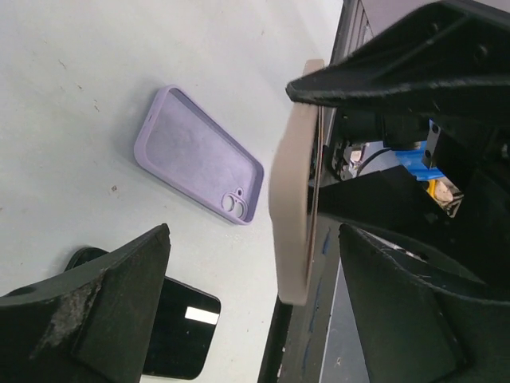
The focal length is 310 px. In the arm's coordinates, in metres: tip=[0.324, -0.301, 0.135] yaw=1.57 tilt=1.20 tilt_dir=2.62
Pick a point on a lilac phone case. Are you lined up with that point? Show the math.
Lilac phone case: at (181, 147)
Spot straight below the gripper: (120, 225)
Gap right in the image ≈ 0.052 m
Gap up in the image ≈ 0.066 m
Image right, in the arm's axes = (cos(yaw), sin(yaw)) = (cos(1.57), sin(1.57)) = (0.001, 1.000)
Image up, in the arm's axes = (-sin(yaw), cos(yaw)) = (-1.000, 0.001)
Move = gap right × image right + gap up × image up = 0.052 × (0.001, 1.000) + 0.066 × (-1.000, 0.001) = (-0.066, 0.052) m
Target = tip + move = (0.324, -0.301) + (-0.066, 0.052) = (0.258, -0.249) m
Distance to move = √((-0.066)² + 0.052²) = 0.084 m
Lined up (within 0.02 m)? 0.084 ≥ 0.02, so no
